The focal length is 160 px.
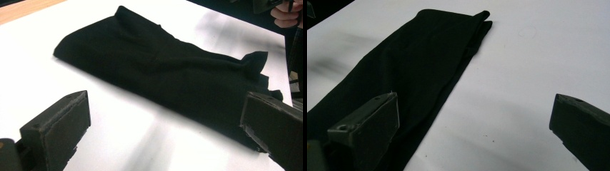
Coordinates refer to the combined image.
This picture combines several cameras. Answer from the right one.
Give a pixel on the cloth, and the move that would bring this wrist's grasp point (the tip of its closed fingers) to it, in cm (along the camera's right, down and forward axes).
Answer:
(411, 71), offset (-8.5, -2.9, 13.8)

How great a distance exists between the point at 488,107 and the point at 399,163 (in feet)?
0.38

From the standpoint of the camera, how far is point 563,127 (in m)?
0.08

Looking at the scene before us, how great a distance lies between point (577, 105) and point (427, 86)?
181 millimetres

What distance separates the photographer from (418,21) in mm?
357

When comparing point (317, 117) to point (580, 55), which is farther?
point (317, 117)

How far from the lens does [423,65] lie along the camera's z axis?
10.01 inches

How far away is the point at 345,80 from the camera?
0.28 meters

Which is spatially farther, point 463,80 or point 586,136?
point 463,80

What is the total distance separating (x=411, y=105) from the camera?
0.684ft

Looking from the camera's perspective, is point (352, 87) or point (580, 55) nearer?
point (580, 55)

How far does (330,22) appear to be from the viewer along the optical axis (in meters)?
0.50

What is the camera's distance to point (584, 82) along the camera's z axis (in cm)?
17.5

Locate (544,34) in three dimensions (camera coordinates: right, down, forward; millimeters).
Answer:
(135, -80, 241)

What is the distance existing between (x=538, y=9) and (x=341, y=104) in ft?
1.25

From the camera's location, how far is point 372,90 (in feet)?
0.80

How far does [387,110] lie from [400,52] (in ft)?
0.78

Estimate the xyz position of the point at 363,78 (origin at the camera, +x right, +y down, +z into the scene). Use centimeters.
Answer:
(-16.4, -1.2, 26.6)
